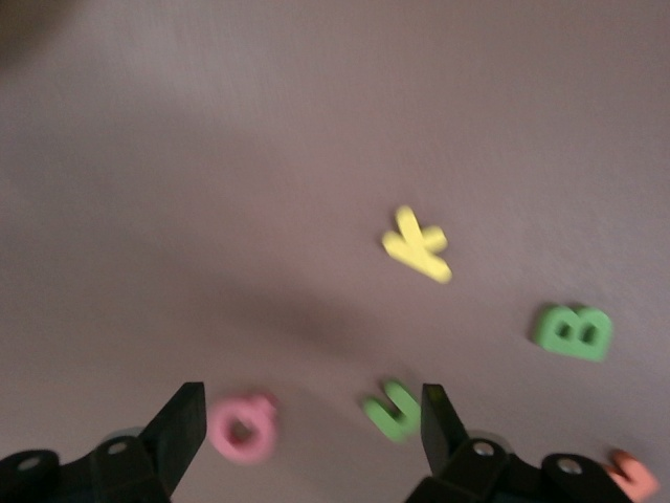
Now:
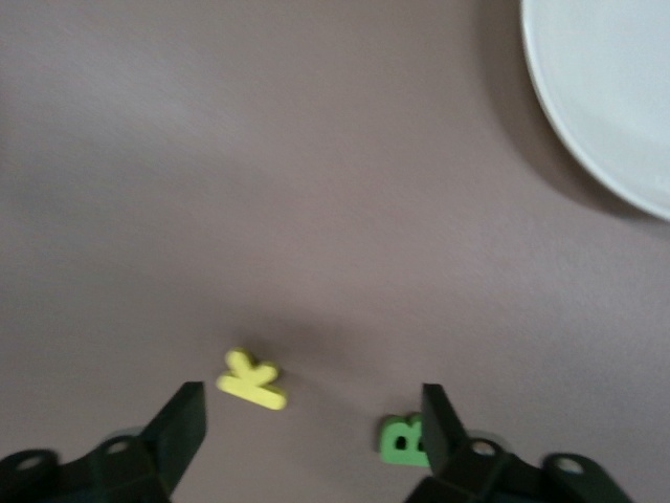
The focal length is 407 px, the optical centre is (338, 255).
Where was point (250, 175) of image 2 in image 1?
[449, 20]
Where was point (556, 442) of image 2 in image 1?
out of view
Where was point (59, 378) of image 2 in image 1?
[205, 222]
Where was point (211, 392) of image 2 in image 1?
[367, 256]
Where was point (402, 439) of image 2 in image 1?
[563, 329]
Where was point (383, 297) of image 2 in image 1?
[568, 174]
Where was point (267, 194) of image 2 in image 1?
[464, 44]
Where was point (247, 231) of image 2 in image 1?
[435, 83]
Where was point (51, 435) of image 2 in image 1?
[190, 282]
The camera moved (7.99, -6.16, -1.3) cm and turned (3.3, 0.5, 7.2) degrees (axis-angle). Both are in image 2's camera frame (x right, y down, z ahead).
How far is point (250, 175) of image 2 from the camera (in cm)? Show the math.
In image 1: (449, 20)
Lens distortion: small
Corrected for the turn = (449, 20) rotated by (-3.3, -0.5, -7.2) degrees = (414, 39)
Shift in x = 414 − 250 = 164 px
Pixels from centre = 414 − 338 = 76 px
Depth = (focal length × move right − pixels from centre × move ahead) / shift = (407 × 7.99 − 76 × (-1.3)) / 164 = (3251.93 − (-98.8)) / 164 = 3350.73 / 164 = 20.4 cm
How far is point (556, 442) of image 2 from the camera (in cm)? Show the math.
In image 1: out of view, so can't triangulate
Depth ≈ 21.3 cm
